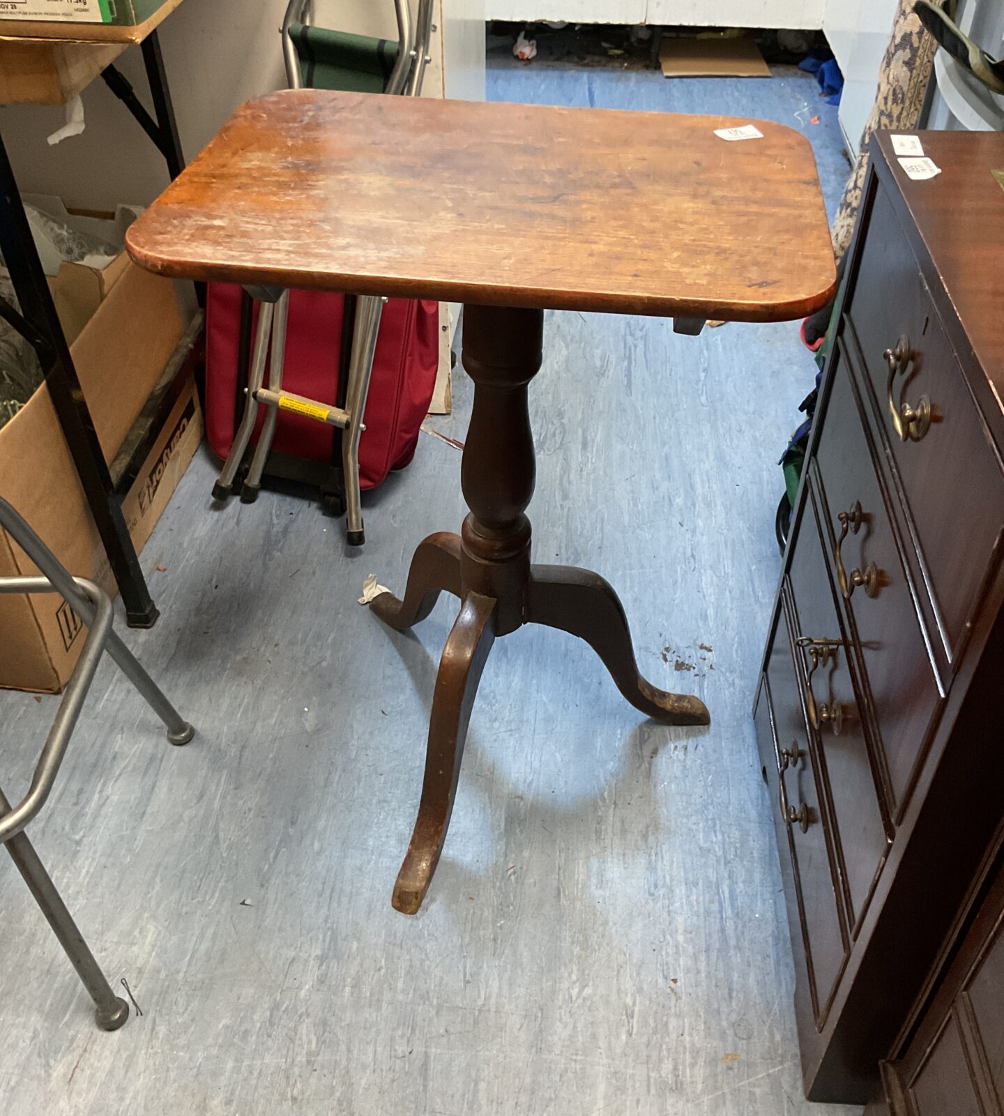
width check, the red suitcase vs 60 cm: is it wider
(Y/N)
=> N
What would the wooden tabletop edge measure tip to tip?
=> Roughly 58 cm.
